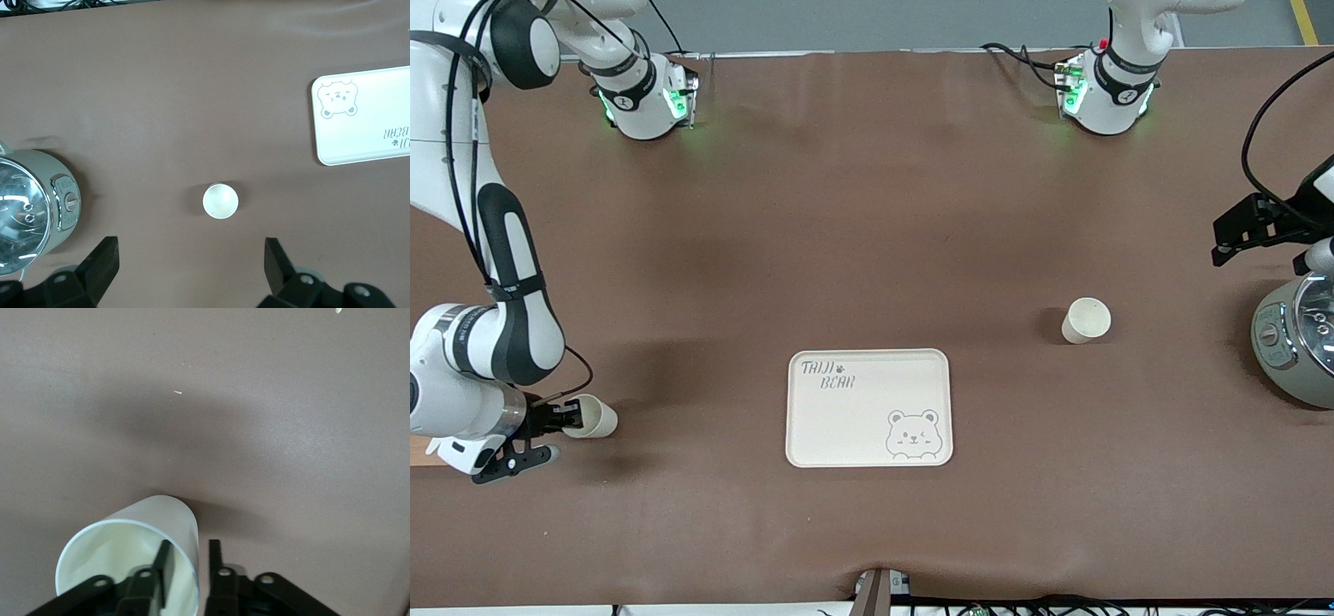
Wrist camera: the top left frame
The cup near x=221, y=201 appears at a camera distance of 0.586 metres.
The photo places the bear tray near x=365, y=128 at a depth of 0.621 metres.
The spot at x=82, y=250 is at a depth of 0.627 metres.
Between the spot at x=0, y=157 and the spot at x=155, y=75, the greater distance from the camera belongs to the spot at x=155, y=75.
